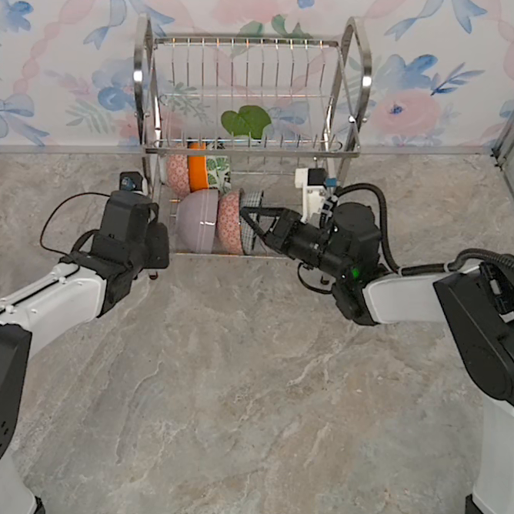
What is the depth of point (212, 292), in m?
1.01
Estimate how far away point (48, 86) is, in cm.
114.5
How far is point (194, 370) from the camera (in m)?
0.93
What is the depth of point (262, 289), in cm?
101.7
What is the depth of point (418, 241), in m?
1.09
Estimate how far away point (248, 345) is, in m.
0.95
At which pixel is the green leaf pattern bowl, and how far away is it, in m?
(220, 170), 1.117 m
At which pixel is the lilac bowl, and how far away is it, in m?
(198, 215), 0.942 m
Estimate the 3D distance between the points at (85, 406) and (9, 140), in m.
0.63
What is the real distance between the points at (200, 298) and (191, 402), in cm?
18.3
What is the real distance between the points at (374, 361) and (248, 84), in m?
0.58
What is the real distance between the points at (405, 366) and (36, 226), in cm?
70.8
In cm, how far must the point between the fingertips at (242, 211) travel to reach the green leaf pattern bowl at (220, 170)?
19.5
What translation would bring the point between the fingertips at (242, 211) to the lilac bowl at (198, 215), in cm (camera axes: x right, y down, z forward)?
-7.3, 0.6, 0.1
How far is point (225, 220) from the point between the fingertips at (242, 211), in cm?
3.3
